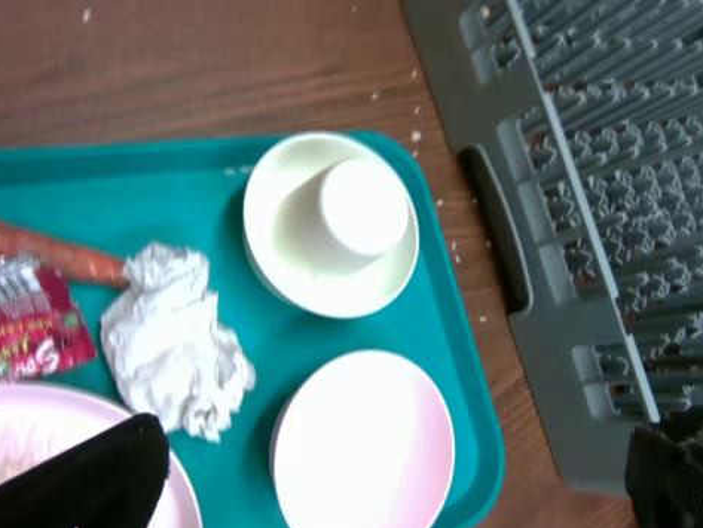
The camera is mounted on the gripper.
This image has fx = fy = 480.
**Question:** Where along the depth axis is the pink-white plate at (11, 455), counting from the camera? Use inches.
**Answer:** It's 9.1 inches away.

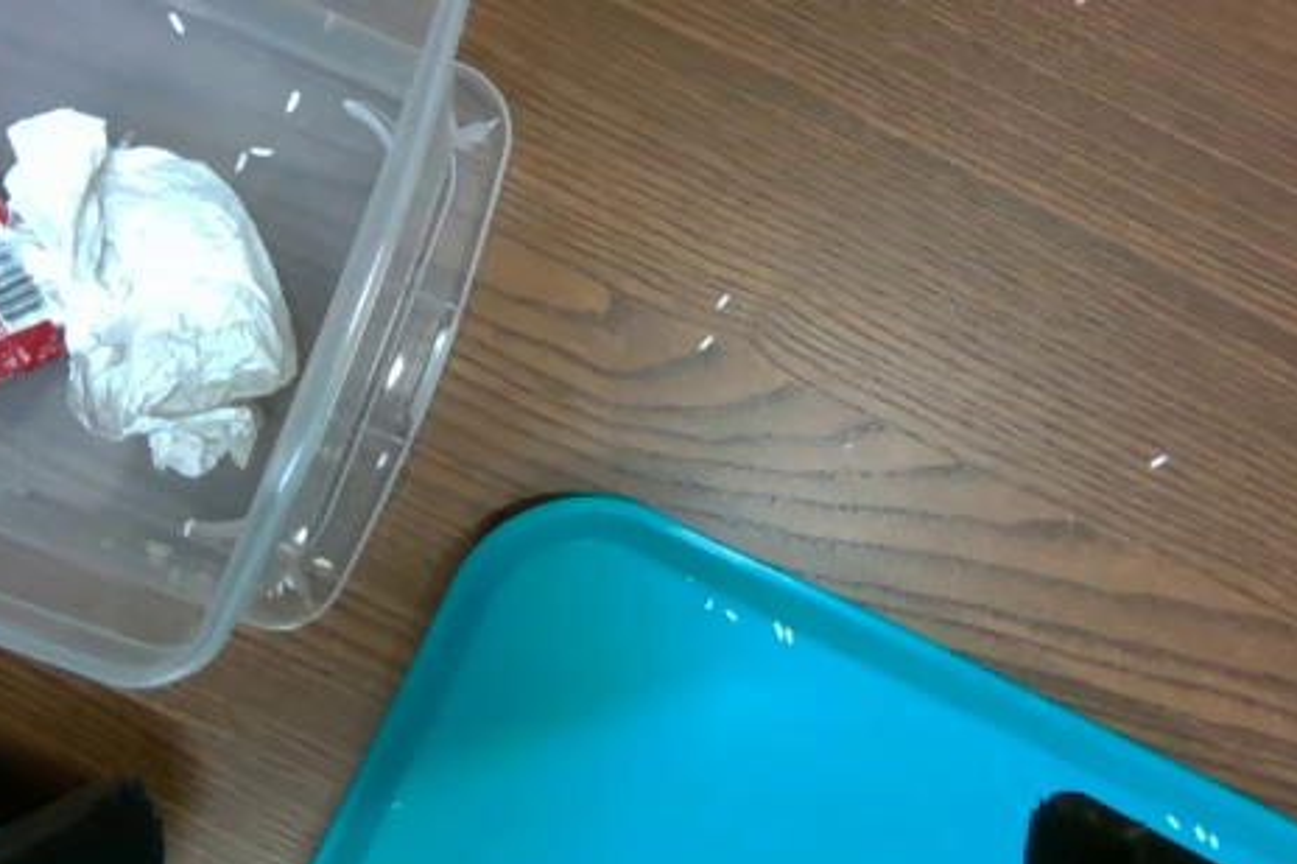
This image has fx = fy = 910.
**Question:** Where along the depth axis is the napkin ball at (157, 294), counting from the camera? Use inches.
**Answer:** It's 9.9 inches away.

